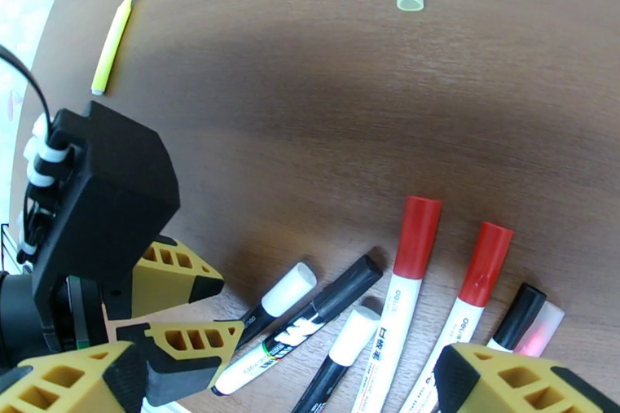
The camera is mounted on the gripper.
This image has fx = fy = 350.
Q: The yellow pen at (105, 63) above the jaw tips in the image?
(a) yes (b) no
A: (a) yes
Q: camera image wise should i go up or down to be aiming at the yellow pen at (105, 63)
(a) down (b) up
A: (b) up
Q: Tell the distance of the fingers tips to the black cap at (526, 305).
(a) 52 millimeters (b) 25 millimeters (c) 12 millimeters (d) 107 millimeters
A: (d) 107 millimeters
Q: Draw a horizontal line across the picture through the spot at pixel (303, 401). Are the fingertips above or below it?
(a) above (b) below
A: (a) above
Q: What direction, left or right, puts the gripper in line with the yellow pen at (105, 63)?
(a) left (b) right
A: (a) left
